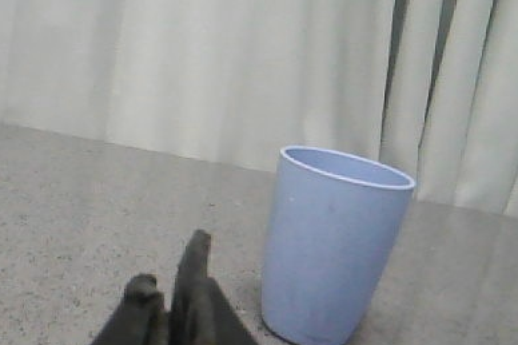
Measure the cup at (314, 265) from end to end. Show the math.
True size ≈ 12.3 cm
Endpoints: (290, 341), (351, 155)
Apparent size = sqrt((351 - 290)^2 + (341 - 155)^2) = 196 px
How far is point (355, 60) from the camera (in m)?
0.776
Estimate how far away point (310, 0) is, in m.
0.757
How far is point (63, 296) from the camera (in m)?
0.389
